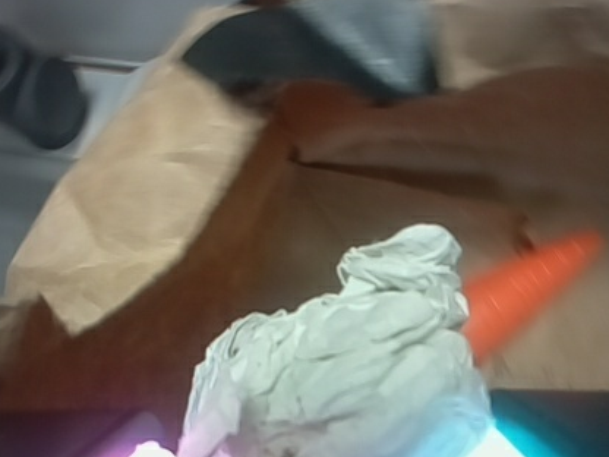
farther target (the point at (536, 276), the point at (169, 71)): the point at (536, 276)
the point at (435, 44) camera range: 83 millimetres
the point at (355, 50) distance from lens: 81 millimetres
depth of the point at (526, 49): 87 millimetres
